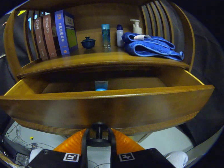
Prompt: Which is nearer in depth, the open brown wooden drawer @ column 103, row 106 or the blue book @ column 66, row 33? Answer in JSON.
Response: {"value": "open brown wooden drawer"}

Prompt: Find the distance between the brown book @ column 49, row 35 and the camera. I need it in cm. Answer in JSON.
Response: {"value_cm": 26.7}

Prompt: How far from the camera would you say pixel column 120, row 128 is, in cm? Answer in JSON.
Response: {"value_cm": 14.1}

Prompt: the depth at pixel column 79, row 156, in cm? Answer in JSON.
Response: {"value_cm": 5.2}

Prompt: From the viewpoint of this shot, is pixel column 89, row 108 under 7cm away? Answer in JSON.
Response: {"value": false}

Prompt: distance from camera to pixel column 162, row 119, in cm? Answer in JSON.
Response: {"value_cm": 14.2}

